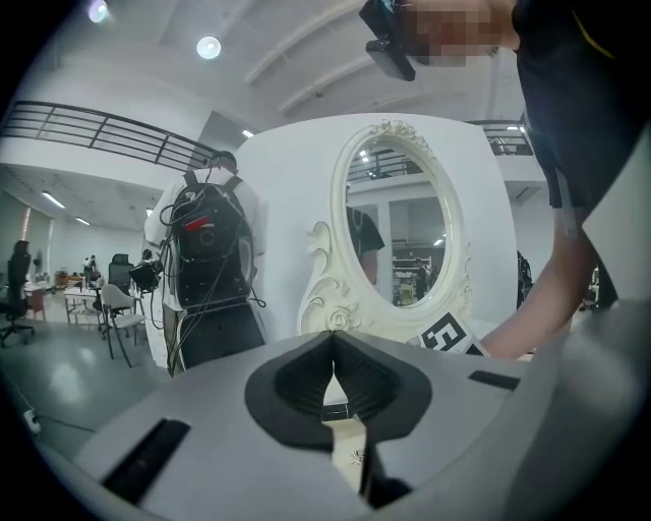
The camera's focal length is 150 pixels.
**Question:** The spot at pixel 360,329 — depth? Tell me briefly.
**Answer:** It's about 0.368 metres away.

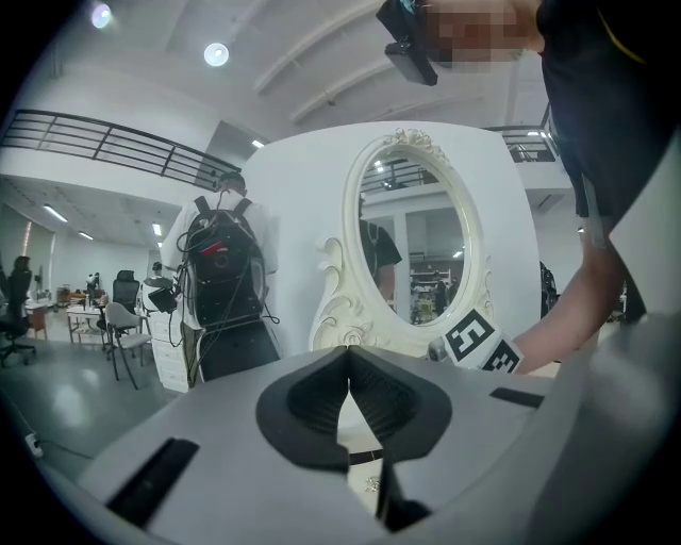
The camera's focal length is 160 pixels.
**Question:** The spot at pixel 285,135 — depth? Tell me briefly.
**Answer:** It's about 3.615 metres away.

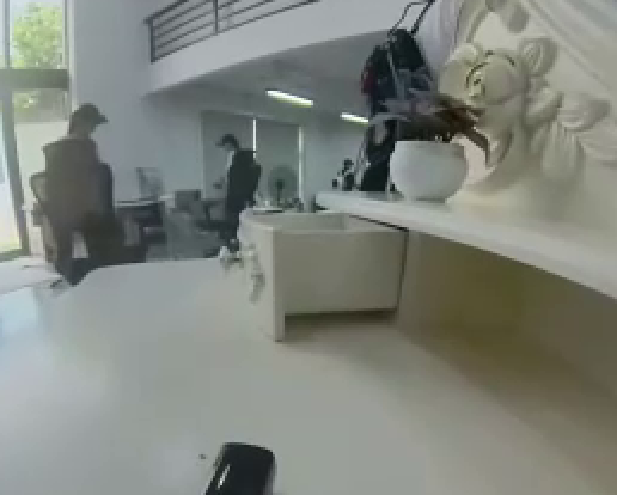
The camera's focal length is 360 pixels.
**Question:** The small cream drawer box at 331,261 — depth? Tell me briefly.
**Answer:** It's about 0.245 metres away.

